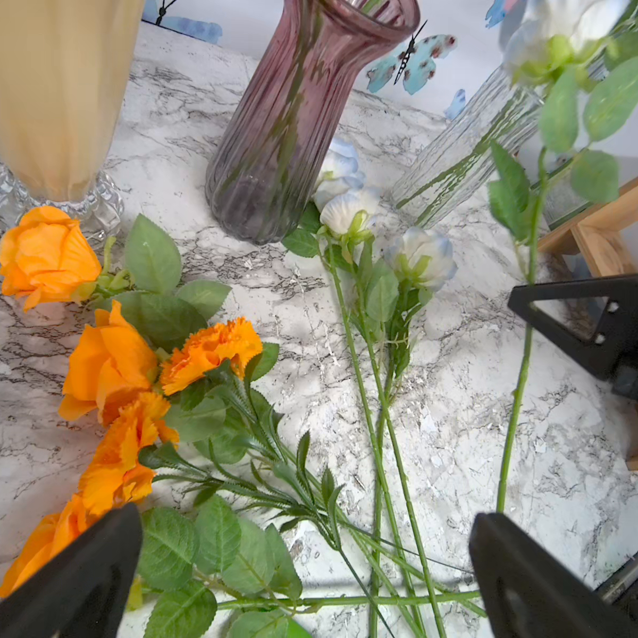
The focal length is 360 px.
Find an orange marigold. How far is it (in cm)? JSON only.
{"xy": [226, 342], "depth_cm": 23.9}
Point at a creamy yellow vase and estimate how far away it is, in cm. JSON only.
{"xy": [35, 60], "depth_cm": 16.2}
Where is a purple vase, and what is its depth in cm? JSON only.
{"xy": [329, 38], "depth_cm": 21.3}
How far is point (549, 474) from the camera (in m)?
0.449
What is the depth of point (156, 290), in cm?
27.6
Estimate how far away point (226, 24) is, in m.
0.462
